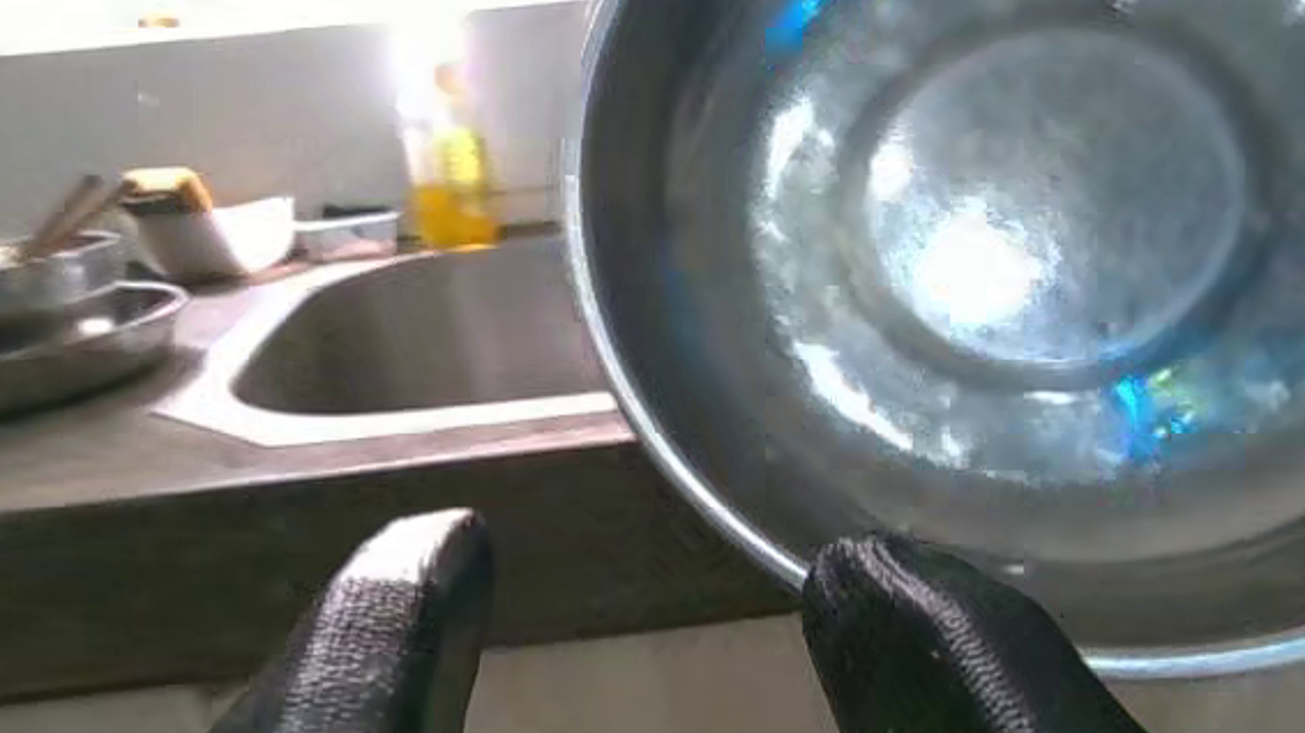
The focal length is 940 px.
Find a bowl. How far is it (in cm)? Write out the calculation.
Pixel: (229, 240)
Edge pixels: (141, 252), (294, 232)
Apparent size = sqrt((294 - 141)^2 + (252 - 232)^2) = 154 px
True size: about 12.0 cm
Distance = focal length * true size / apparent size = 940 * 12.0 / 154 = 73.2 cm
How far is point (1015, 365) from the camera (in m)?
0.165
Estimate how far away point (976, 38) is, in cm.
16.4
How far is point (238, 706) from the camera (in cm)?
6.7
